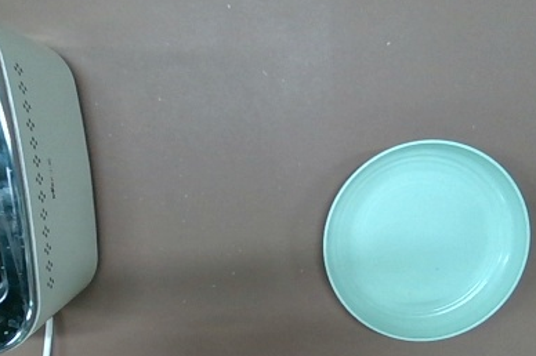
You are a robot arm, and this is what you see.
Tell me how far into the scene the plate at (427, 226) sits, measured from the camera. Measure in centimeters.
53.3
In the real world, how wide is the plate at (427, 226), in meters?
0.199
